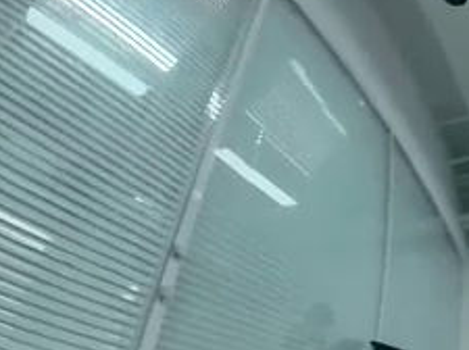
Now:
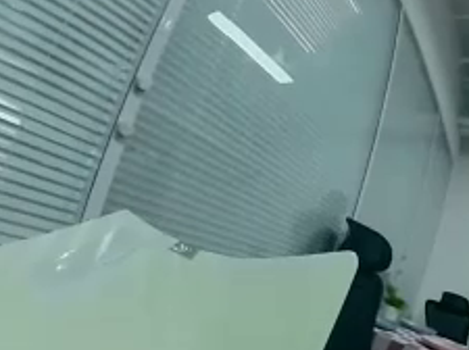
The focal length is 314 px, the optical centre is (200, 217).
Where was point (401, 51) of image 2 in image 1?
[395, 167]
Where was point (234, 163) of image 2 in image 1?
[258, 301]
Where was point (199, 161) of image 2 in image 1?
[227, 303]
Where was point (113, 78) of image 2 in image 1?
[151, 234]
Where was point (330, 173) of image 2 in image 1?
[346, 296]
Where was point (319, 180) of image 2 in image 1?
[337, 304]
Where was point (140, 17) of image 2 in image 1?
[173, 178]
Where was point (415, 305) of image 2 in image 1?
out of view
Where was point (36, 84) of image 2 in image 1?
[85, 241]
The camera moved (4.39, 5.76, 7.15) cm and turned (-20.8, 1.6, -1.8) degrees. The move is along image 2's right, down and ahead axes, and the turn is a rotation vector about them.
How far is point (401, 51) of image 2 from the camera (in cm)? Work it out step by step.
In image 1: (395, 167)
Lens distortion: too large to triangulate
Depth by eye ≈ 135.1 cm
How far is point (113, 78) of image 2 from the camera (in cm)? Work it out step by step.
In image 1: (151, 234)
Lens distortion: too large to triangulate
Depth by eye ≈ 55.0 cm
